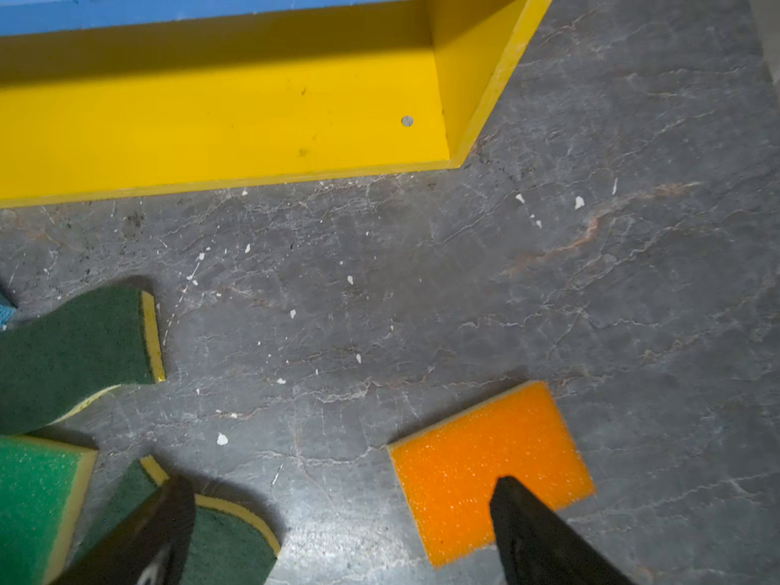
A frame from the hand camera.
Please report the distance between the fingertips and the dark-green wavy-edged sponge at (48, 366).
approx. 24.2 cm
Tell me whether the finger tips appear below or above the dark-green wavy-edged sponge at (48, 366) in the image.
below
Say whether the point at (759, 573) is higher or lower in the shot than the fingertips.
lower
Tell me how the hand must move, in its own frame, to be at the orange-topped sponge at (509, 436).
right 10.5 cm; down 8.6 cm; forward 9.7 cm
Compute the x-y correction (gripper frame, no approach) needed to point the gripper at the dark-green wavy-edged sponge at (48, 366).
left 20.4 cm; down 5.1 cm
